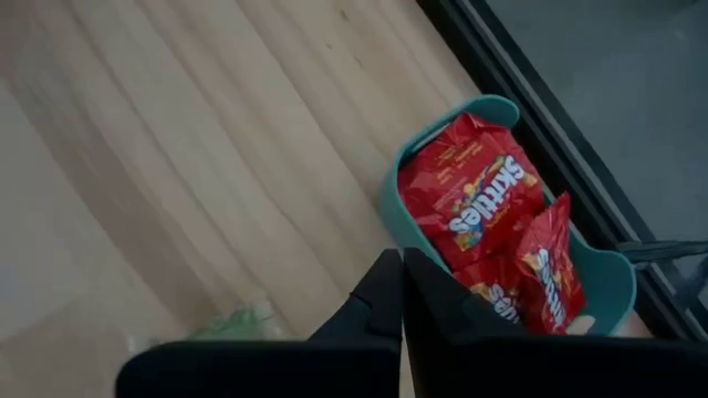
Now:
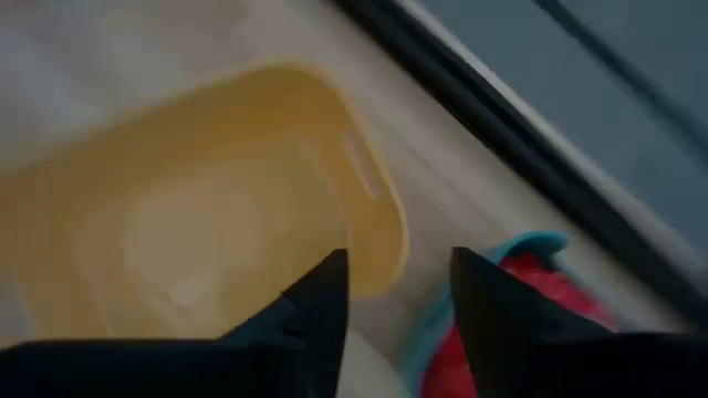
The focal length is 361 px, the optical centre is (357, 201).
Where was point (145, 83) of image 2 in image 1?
out of view
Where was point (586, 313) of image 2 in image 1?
on the gripper
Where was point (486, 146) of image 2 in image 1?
[468, 76]
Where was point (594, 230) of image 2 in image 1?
[535, 155]
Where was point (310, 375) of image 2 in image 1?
on the gripper
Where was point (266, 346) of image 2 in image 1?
on the gripper
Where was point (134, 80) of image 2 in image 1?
out of view
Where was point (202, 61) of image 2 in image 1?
out of view
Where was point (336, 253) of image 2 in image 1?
on the gripper
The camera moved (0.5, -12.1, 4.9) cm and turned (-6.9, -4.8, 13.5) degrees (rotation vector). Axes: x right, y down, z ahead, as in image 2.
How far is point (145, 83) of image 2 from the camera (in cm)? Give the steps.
In image 1: out of view, so can't triangulate
Estimated depth ~ 19.5 cm
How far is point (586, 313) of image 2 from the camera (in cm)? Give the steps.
In image 1: it moves with the camera, so can't triangulate
Estimated depth ~ 14.8 cm
